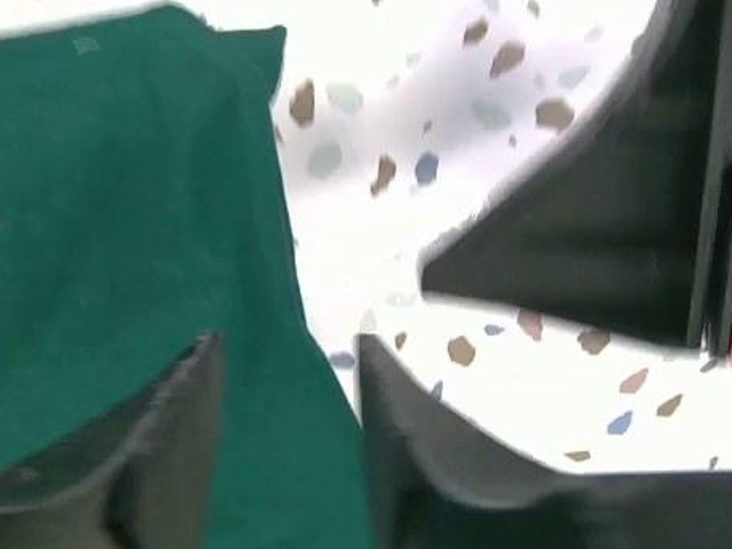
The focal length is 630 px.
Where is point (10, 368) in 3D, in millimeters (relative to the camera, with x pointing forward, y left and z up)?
(218, 128, -34)

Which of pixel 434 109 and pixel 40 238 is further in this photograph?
pixel 434 109

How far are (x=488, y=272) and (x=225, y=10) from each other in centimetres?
16.7

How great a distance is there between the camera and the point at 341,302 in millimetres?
314

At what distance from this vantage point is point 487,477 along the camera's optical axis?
0.234 ft

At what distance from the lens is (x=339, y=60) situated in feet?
0.926

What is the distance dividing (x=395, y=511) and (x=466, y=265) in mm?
123

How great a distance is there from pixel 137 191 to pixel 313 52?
0.371ft

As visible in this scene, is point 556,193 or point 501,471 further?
point 556,193

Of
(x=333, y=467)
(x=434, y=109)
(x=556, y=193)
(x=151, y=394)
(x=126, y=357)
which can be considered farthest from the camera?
(x=434, y=109)

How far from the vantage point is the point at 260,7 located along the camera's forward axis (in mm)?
268

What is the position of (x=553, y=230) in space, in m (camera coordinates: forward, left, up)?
(0.182, -0.053, 0.013)

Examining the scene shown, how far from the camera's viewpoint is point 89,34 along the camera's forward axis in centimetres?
19.7

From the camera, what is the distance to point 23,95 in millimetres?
196

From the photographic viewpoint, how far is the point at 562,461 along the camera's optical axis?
37.3 cm

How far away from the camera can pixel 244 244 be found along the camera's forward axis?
229 mm

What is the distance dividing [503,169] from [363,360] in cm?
21.3

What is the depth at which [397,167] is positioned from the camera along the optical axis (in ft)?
0.992

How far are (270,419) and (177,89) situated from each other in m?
0.135

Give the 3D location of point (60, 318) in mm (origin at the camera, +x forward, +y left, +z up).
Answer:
(219, 110, -16)

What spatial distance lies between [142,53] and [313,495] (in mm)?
190

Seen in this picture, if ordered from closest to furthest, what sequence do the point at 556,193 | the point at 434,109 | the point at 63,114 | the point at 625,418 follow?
1. the point at 556,193
2. the point at 63,114
3. the point at 434,109
4. the point at 625,418

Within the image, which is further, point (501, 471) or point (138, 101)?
point (138, 101)
